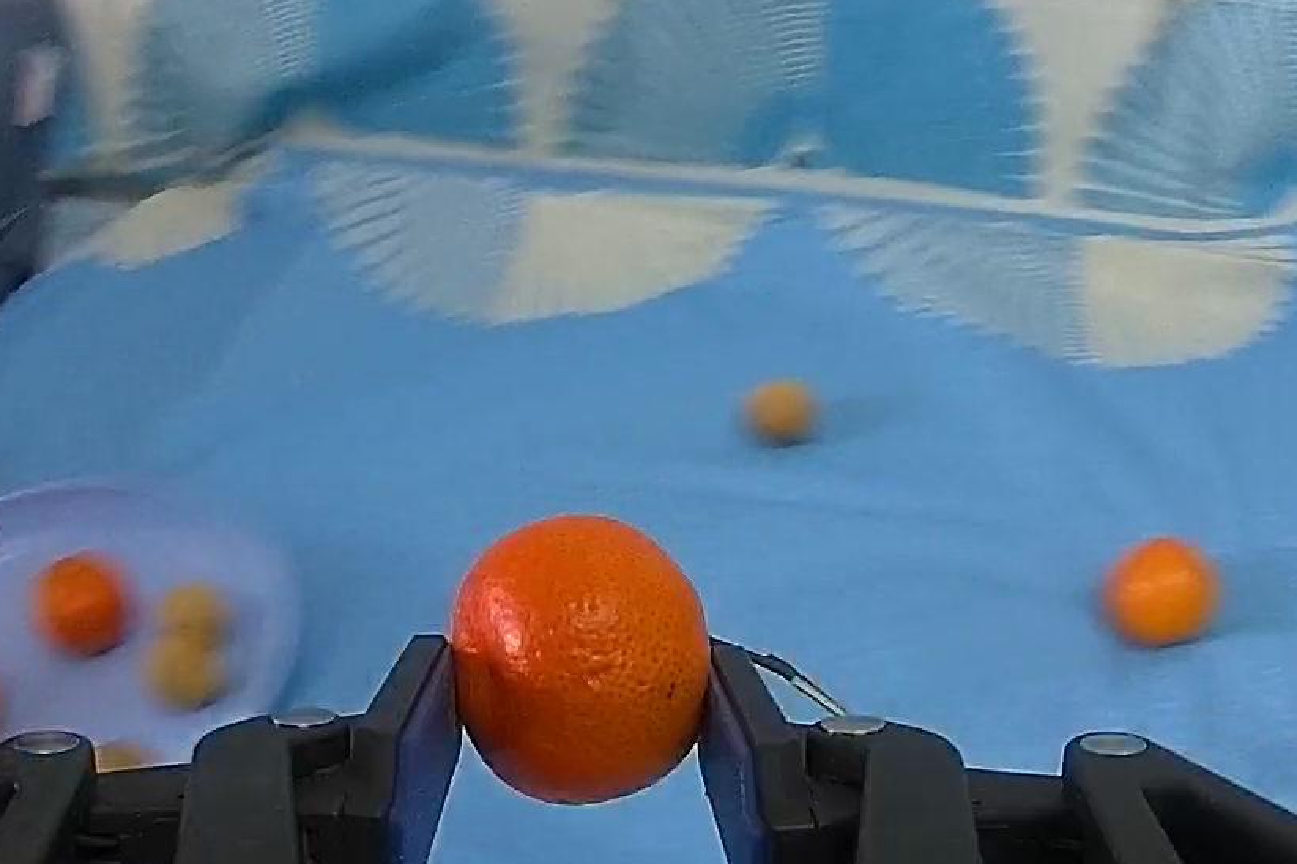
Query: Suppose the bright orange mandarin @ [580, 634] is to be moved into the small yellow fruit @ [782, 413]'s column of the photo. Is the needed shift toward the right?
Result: yes
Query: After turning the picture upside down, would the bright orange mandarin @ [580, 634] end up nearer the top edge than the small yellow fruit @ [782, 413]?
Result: yes
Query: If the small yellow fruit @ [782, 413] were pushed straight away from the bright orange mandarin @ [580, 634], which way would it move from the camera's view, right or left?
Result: right
